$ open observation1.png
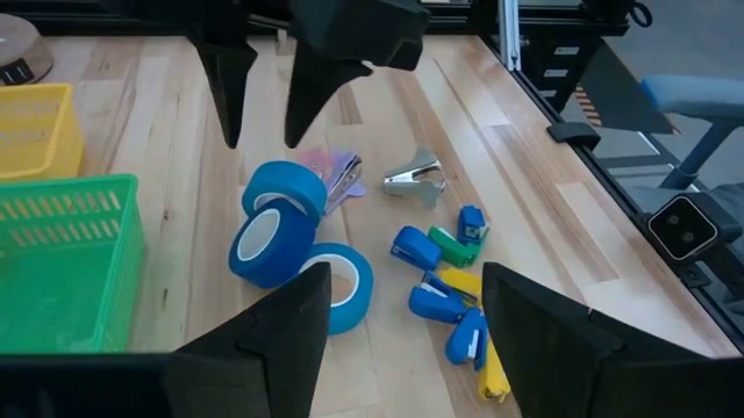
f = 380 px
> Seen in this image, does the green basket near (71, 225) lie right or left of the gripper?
left
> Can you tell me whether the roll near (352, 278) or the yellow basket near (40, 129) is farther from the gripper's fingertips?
yellow basket
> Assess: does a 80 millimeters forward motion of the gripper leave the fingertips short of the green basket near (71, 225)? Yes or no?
Yes.
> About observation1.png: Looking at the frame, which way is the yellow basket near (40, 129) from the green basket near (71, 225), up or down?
up
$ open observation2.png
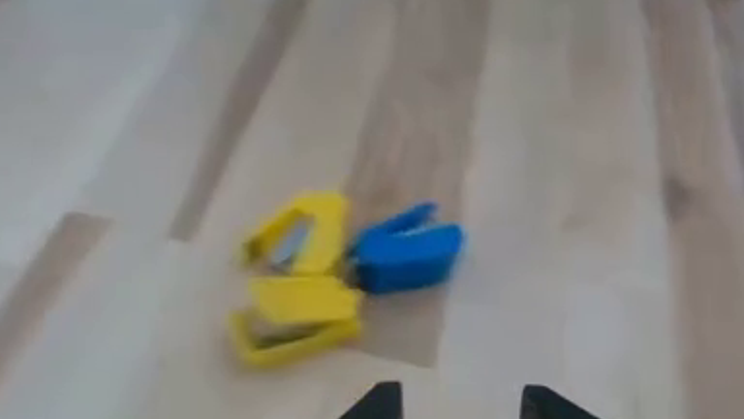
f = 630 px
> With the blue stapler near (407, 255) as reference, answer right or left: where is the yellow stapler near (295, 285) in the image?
left
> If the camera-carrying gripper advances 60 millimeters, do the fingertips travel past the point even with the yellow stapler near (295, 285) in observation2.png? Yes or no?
No.
